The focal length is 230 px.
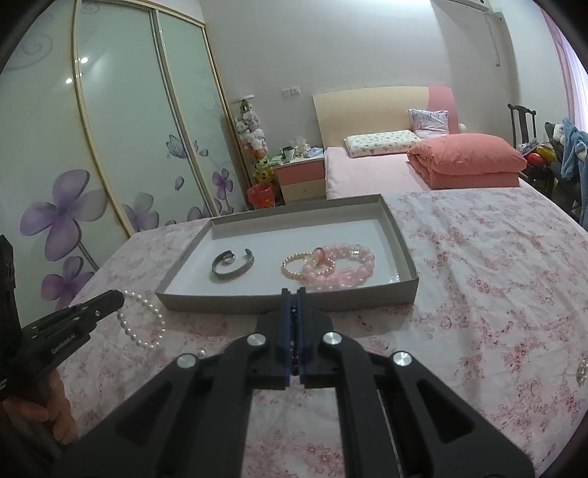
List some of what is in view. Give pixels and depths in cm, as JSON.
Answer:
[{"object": "tray", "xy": [269, 303], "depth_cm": 23.0}]

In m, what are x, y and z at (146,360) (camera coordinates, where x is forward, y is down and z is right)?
(0.210, 0.151, -0.184)

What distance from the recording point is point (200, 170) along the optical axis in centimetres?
155.6

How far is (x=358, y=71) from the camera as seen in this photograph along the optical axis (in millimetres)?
1656

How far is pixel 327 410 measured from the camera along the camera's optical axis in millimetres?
142

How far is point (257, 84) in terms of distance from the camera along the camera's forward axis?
1.860 metres

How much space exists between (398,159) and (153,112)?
1763 mm

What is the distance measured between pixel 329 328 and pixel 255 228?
0.341 meters

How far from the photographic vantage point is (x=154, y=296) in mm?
319

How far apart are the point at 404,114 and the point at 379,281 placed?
7.207 ft

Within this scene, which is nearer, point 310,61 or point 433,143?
point 433,143

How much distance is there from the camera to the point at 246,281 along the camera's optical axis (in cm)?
30.1

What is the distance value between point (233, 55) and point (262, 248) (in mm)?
2399

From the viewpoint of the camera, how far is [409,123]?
1.782 m

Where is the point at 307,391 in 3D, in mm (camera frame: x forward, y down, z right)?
(162, 129, 13)

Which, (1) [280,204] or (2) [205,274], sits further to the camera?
(1) [280,204]

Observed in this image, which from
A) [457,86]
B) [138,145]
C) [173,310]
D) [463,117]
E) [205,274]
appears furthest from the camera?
[463,117]

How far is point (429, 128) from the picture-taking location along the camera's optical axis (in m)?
1.657
